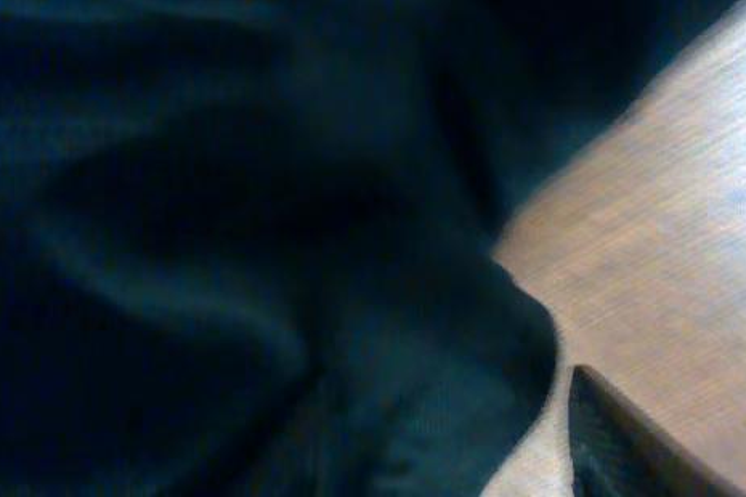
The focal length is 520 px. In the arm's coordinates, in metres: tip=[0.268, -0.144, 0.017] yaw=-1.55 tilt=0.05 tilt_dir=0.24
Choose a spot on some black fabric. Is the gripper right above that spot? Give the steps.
Black fabric: pixel (267, 105)
Spot straight below the gripper: (449, 343)
Error right in the image ~ -0.035 m
Error up in the image ~ 0.048 m
Image right, in the arm's axes = (cos(yaw), sin(yaw)) = (cos(-1.55), sin(-1.55)) = (0.021, -1.000)
Image up, in the arm's axes = (-sin(yaw), cos(yaw)) = (1.000, 0.021)
Move = error right * image right + error up * image up = -0.035 * (0.021, -1.000) + 0.048 * (1.000, 0.021) = (0.047, 0.036) m
Goal = tip + move = (0.268, -0.144) + (0.047, 0.036) = (0.315, -0.108) m
Distance to move = sqrt(0.047**2 + 0.036**2) = 0.059 m
Lined up (within 0.02 m)? 0.059 >= 0.02, so no
